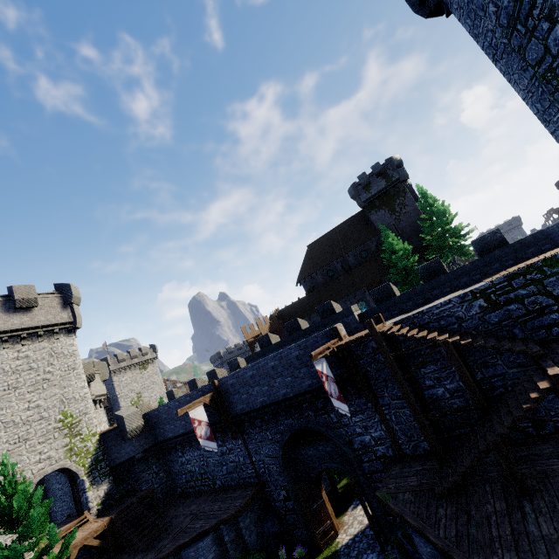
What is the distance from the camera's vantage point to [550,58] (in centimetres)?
669

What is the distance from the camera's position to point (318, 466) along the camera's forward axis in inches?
666

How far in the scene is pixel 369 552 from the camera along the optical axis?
46.9ft

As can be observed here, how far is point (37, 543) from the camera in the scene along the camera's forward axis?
1206cm

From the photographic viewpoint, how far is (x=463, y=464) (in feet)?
31.2

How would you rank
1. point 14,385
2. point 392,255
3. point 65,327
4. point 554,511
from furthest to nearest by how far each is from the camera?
point 392,255, point 65,327, point 14,385, point 554,511

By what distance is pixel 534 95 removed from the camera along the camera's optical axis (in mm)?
8078

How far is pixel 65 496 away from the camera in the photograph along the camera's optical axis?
21.5 metres

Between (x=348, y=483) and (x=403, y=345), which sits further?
(x=348, y=483)

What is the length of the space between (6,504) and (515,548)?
1813 centimetres

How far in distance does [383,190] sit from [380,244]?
759 cm

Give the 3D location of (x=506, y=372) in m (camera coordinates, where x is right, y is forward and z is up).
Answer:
(9.19, 11.33, -3.77)

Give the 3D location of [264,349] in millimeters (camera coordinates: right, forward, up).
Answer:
(-1182, 21609, -5436)

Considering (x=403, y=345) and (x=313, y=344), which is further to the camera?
(x=313, y=344)

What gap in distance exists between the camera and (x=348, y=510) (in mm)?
18188

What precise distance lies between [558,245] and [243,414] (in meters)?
19.1

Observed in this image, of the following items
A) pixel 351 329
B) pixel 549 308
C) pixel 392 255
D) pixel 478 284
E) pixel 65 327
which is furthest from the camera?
pixel 392 255

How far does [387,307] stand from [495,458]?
8318 millimetres

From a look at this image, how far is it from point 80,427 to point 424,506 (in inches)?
910

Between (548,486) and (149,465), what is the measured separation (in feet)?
81.6

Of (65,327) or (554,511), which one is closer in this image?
(554,511)

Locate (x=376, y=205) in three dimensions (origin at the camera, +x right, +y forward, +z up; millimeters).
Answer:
(14007, 40562, 10711)

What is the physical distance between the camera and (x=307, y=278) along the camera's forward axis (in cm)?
4675
